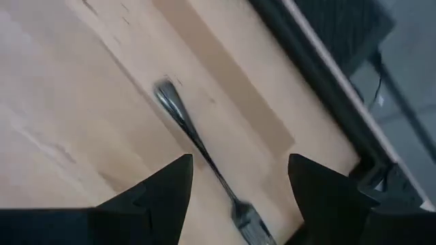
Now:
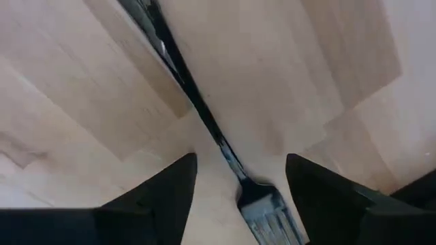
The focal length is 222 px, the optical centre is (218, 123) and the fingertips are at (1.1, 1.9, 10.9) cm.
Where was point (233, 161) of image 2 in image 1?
[228, 189]
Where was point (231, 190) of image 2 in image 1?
[226, 207]
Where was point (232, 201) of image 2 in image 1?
[229, 215]
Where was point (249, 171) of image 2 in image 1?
[236, 195]
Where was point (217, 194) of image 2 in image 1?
[216, 211]
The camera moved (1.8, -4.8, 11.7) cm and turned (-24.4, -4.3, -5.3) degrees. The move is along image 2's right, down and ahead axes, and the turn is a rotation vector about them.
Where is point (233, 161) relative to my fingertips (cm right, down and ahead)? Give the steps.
Match in image 1: (228, 189)
Lens distortion: small
Without the rotation = (228, 189) rotated by (24.4, 4.3, 5.3) degrees = (243, 94)
Disparity in y = 94 - 161 = -67 px
Pixels from centre = 94 - 123 = -29 px
Depth = (focal length * move down - pixels from centre * move ahead) / disparity = (222 * (-4.8) - (-29) * 11.7) / (-67) = (-1065.6 - (-339.3)) / (-67) = -726.3 / (-67) = 10.8 cm
Right of the camera = (x - centre x) * depth / focal length = (233 - 218) * 10.8 / 222 = 0.7 cm
Down from the camera = (y - centre y) * depth / focal length = (161 - 123) * 10.8 / 222 = 1.8 cm
Offset = (right, down, depth) - fingertips = (0.7, 1.8, 10.8) - (1.1, 1.9, 10.9) = (-0.4, -0.1, -0.1) cm
Would closing now pinch that exact spot? yes
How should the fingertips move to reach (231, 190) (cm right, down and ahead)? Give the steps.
Match in image 1: (226, 207)
Lens distortion: small
Without the rotation = (226, 207) rotated by (24.4, 4.3, 5.3) degrees = (239, 110)
Disparity in y = 110 - 190 = -80 px
Pixels from centre = 110 - 123 = -13 px
Depth = (focal length * move down - pixels from centre * move ahead) / disparity = (222 * (-4.8) - (-13) * 11.7) / (-80) = (-1065.6 - (-152.1)) / (-80) = -913.5 / (-80) = 11.4 cm
Right of the camera = (x - centre x) * depth / focal length = (231 - 218) * 11.4 / 222 = 0.7 cm
Down from the camera = (y - centre y) * depth / focal length = (190 - 123) * 11.4 / 222 = 3.4 cm
Offset = (right, down, depth) - fingertips = (0.7, 3.4, 11.4) - (1.1, 1.9, 10.9) = (-0.4, 1.5, 0.5) cm
Would closing now pinch that exact spot? maybe
